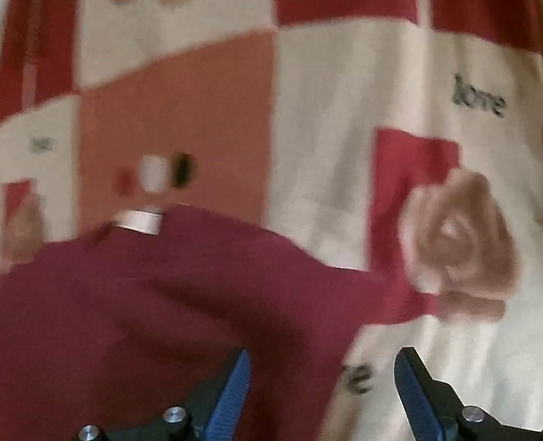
- Please tell me the depth of point (147, 354) as seen from the camera. Measure in inches. Round it. Number only.
= 6
- Find the distance between point (146, 272) and point (198, 414). Measure in inches. Round it. Number only.
= 6
- distance point (443, 47) and point (288, 30)
Measure in inches. Round it. Number only.
= 5
- Which is nearer to us in this shot, point (288, 30) or point (198, 414)?
= point (198, 414)
- Find the real distance, not the image one, between point (99, 249) and point (452, 185). Measure in inches. Round it. Number only.
= 12
- Determine whether point (452, 185) or point (99, 249) is closer to the camera.
= point (452, 185)
